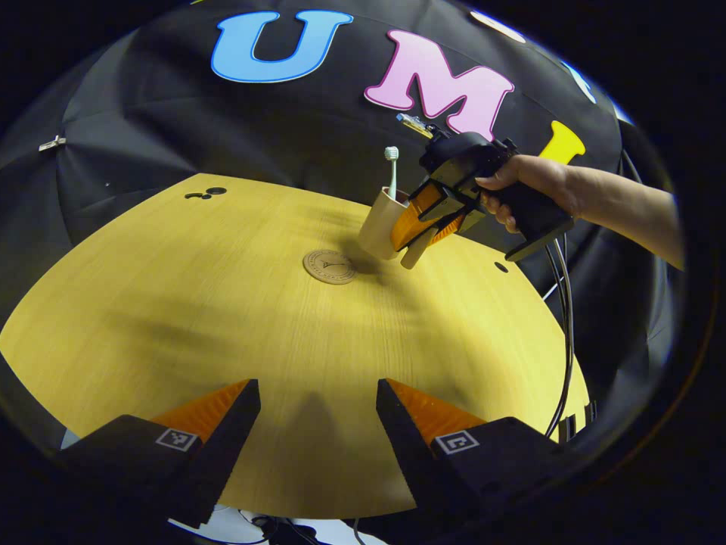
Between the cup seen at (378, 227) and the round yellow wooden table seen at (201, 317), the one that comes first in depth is the round yellow wooden table.
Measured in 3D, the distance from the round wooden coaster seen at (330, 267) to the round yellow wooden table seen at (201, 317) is eight inches.
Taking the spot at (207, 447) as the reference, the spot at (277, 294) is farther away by nine inches.
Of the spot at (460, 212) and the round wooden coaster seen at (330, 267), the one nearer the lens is the spot at (460, 212).
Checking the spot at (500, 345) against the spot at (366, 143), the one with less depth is the spot at (500, 345).
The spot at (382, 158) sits twenty-two inches from the camera.
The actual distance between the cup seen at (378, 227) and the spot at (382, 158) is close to thirteen inches.
